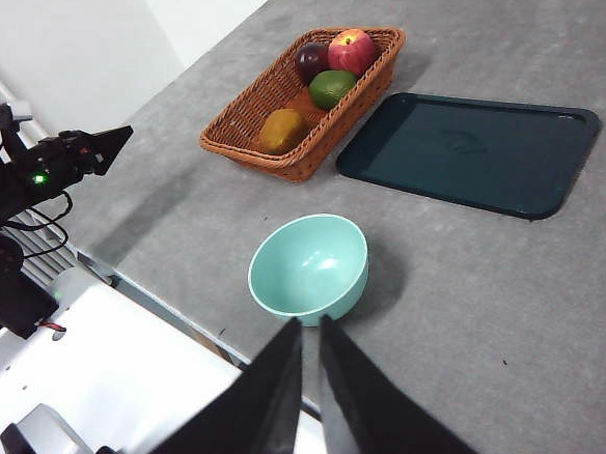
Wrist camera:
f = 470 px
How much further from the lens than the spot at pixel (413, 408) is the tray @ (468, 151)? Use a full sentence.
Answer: The distance from the camera to the tray @ (468, 151) minus the distance to the spot at pixel (413, 408) comes out to 45.7 cm.
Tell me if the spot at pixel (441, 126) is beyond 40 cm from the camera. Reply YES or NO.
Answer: YES
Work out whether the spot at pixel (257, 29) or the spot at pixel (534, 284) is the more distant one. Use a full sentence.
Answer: Of the spot at pixel (257, 29) and the spot at pixel (534, 284), the camera is farther from the spot at pixel (257, 29).
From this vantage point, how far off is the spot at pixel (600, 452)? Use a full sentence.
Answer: Relative to the camera, the spot at pixel (600, 452) sits at a depth of 31.4 cm.
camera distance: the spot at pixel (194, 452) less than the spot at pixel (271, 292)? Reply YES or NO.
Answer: YES
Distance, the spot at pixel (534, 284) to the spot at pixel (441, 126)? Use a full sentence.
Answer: The distance from the spot at pixel (534, 284) to the spot at pixel (441, 126) is 24.8 cm.
